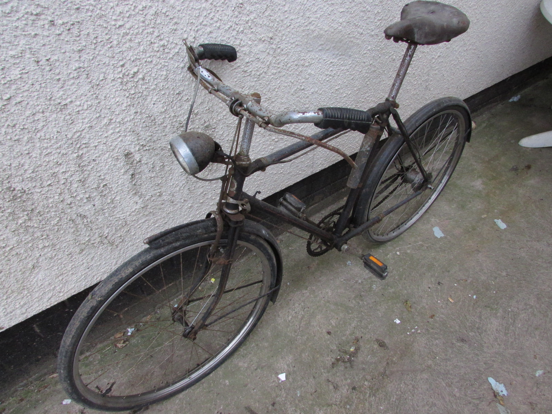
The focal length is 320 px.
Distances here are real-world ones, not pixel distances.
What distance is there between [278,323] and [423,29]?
6.24ft

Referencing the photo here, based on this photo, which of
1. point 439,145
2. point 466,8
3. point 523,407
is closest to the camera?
point 523,407

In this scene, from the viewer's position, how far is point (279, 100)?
1940 millimetres

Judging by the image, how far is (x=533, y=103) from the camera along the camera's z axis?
4.03 m

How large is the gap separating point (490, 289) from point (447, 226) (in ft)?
2.06

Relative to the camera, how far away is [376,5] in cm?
203

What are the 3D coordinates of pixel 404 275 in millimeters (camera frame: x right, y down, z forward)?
(962, 511, 2357)

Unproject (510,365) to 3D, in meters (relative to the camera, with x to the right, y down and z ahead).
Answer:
(1.39, 0.94, 1.87)

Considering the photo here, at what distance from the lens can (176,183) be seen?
1.78 metres

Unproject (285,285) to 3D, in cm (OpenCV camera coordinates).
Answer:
(7, 58, 233)

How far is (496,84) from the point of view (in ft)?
12.3

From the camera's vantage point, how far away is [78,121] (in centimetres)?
134

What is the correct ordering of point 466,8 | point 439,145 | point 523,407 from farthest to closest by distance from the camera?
point 439,145, point 466,8, point 523,407

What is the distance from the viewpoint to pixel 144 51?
137 cm

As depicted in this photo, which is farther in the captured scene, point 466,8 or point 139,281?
point 466,8

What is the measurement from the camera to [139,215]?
68.7 inches

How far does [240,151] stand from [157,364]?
151cm

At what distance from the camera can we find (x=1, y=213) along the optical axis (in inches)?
52.2

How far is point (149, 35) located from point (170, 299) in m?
1.65

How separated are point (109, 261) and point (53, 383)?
2.74 feet

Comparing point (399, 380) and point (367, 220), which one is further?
point (367, 220)

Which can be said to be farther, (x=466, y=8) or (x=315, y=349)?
(x=466, y=8)

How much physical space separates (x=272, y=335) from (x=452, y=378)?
1.08 m
